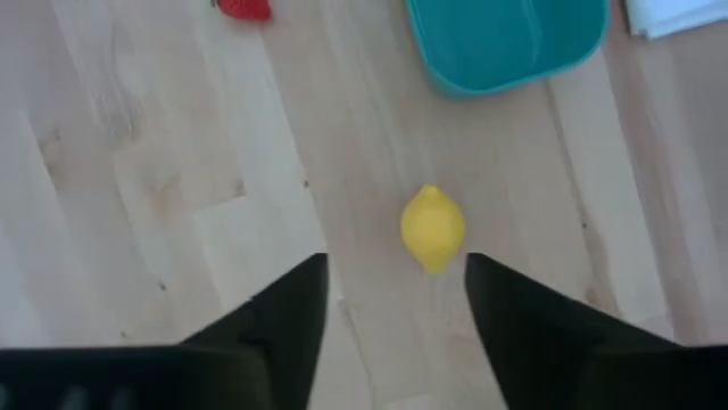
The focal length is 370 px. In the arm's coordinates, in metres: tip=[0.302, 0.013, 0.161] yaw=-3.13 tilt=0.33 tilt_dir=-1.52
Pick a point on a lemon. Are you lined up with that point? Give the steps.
Lemon: pixel (432, 228)
Going straight down, the gripper lands at: (384, 229)
Error right in the picture ≈ 0.029 m
Error up in the picture ≈ 0.005 m
Picture right, in the arm's axes = (cos(yaw), sin(yaw)) = (cos(-3.13), sin(-3.13)) = (-1.000, -0.012)
Picture up, in the arm's axes = (-sin(yaw), cos(yaw)) = (0.012, -1.000)
Move = error right · picture right + error up · picture up = 0.029 · (-1.000, -0.012) + 0.005 · (0.012, -1.000) = (-0.029, -0.005) m
New position = tip + move = (0.302, 0.013) + (-0.029, -0.005) = (0.273, 0.008) m
Length of the move = √((-0.029)² + (-0.005)²) = 0.029 m
Lined up (within 0.02 m)? 0.029 ≥ 0.02, so no
